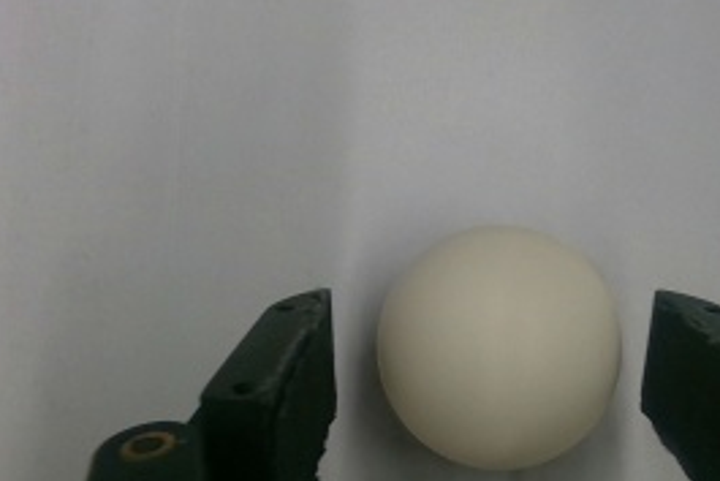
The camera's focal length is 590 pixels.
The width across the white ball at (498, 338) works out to 39 mm.
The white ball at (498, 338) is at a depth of 86 mm.
